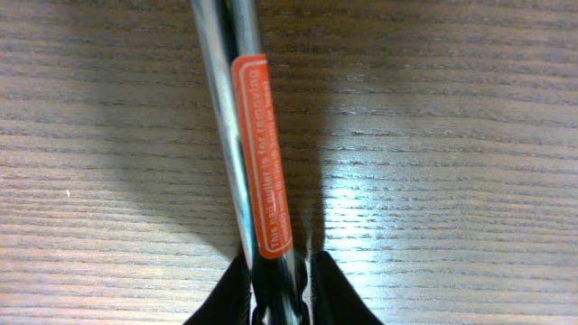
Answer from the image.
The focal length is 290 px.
1. What's the z-distance of point (80, 42) from the camera (mm)?
63 mm.
2. In terms of distance from the camera, by what margin does point (226, 237) exceed point (534, 69) (mm)?
23 mm.
3. What is the true 3D distance from point (461, 189) to point (80, 42) (mm)?
105 mm.
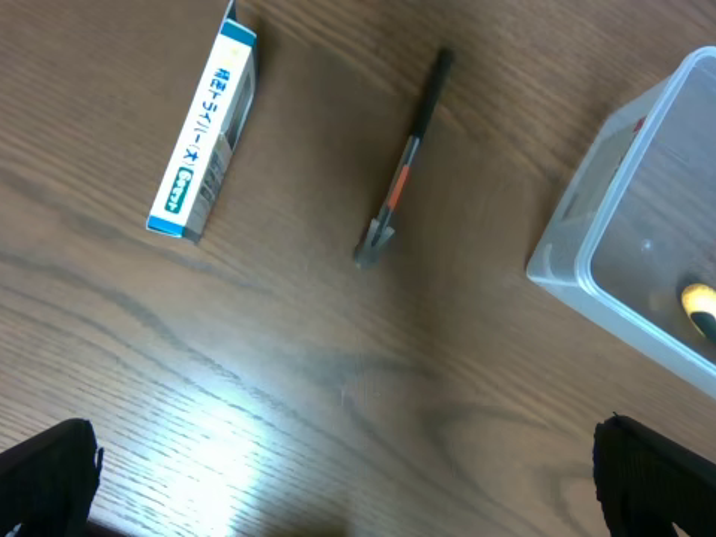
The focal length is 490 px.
4. What's the z-distance of point (149, 303) from the camera (mm)?
351 mm.
5. What is the true 3D distance from point (308, 431) to point (458, 492) (mm)?
129 mm.
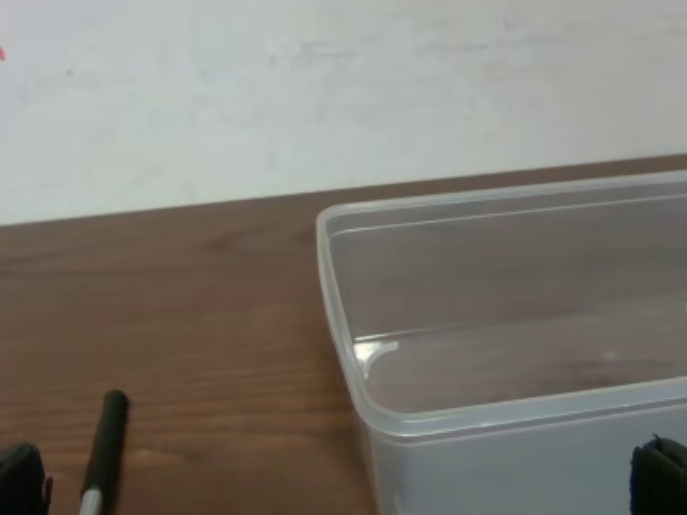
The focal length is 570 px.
6. What's the z-distance of point (235, 27) from the camera (mm)?
520 mm.
7. What is the true 3D distance from point (600, 98) to point (579, 214) (mm)?
303 mm.
